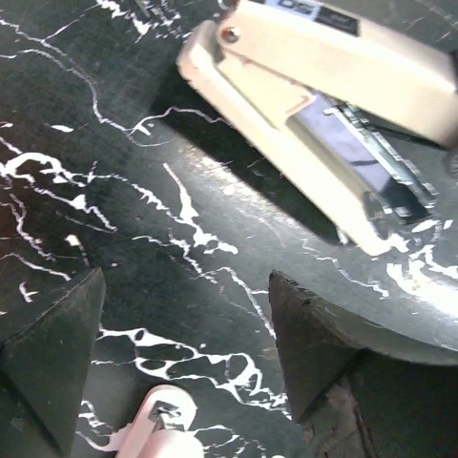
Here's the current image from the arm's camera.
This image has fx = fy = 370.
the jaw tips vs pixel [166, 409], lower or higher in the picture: Higher
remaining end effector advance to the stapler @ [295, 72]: 1.8 in
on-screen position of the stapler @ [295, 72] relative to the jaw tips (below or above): Above
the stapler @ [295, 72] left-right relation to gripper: Right
